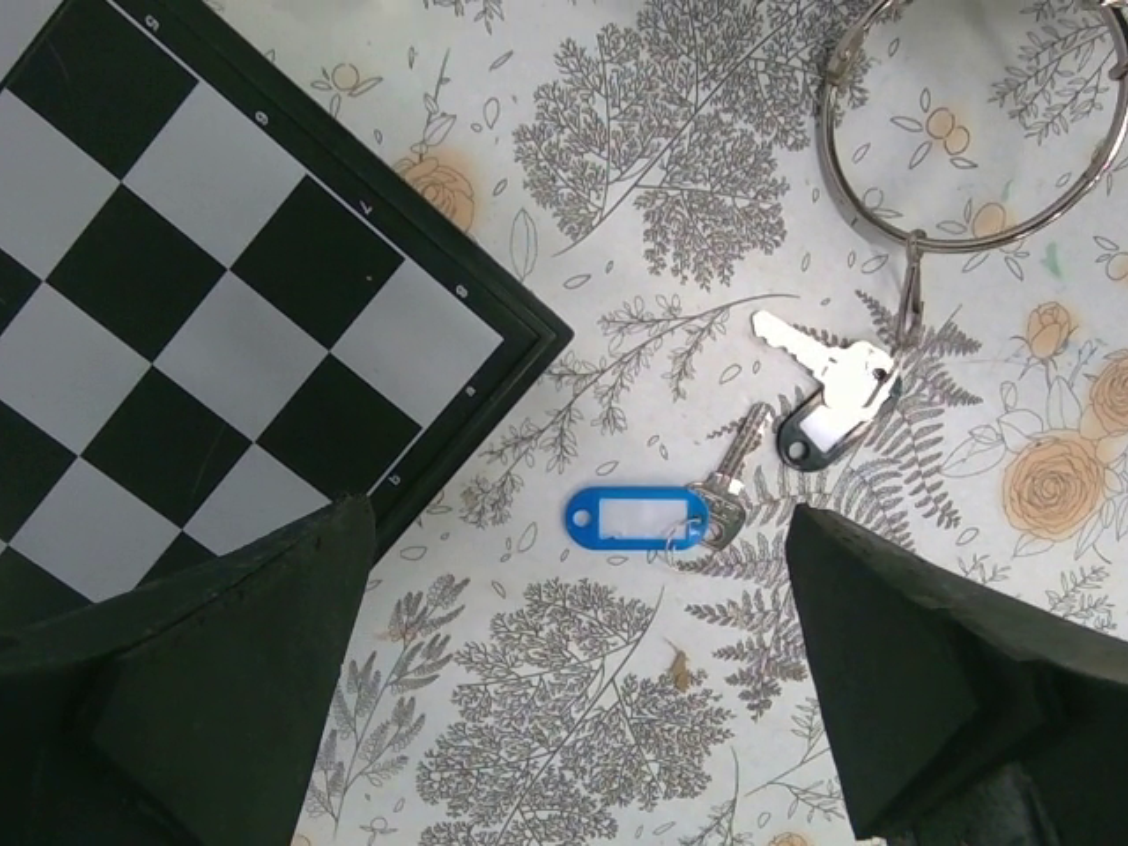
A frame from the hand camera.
Operator: To reach the checkerboard seen at (178, 335), which vertical direction in the picture must the blue-tagged key travel?
A: down
B: up
Robot: B: up
Operator: What displacement of the checkerboard seen at (178, 335), in camera-frame left/right, up/down and forward/back, would make it coincide with the floral cloth seen at (573, 705)?
A: left 112 mm; down 126 mm; forward 59 mm
B: left 112 mm; up 126 mm; forward 59 mm
C: right 112 mm; up 126 mm; forward 59 mm
D: right 112 mm; down 126 mm; forward 59 mm
Robot: D: right 112 mm; down 126 mm; forward 59 mm
Operator: in this photo, which way does the blue-tagged key have to slide to end up at the checkerboard seen at (178, 335): right or left?
A: right
B: left
Robot: B: left
Operator: is the blue-tagged key more than 40 mm across
A: No
B: Yes
Robot: A: No
